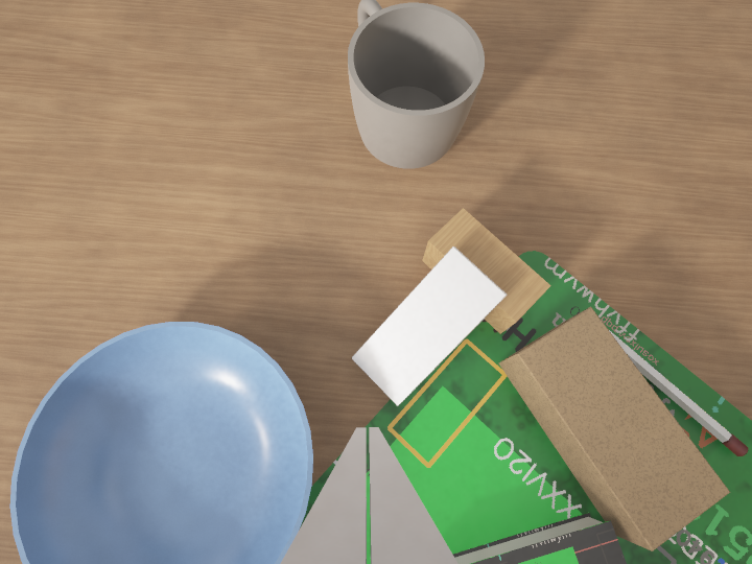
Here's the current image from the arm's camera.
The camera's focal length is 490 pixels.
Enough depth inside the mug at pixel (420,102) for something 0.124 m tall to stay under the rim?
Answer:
No.
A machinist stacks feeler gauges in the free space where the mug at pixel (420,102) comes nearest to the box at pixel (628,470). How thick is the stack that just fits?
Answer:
0.146 m.
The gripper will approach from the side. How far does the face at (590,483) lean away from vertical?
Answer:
0°.
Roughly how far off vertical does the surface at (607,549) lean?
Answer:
90°.
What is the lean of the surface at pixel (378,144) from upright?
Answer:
6°.
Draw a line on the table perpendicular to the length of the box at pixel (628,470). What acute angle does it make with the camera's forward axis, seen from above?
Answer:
59°.
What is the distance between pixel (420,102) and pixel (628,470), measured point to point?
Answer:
0.293 m.
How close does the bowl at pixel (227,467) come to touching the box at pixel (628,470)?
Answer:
0.128 m.
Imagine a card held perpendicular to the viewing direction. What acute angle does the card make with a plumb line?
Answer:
73°.
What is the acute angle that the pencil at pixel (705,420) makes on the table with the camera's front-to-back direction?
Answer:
48°.
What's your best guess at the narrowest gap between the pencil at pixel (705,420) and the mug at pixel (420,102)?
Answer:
0.151 m.
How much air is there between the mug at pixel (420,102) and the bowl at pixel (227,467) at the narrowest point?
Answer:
0.162 m.
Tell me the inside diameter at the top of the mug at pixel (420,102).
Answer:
0.081 m.
